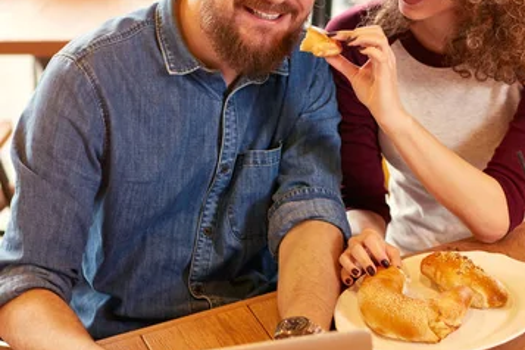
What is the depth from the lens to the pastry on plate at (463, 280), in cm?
176.7
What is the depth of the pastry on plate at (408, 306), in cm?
169.2
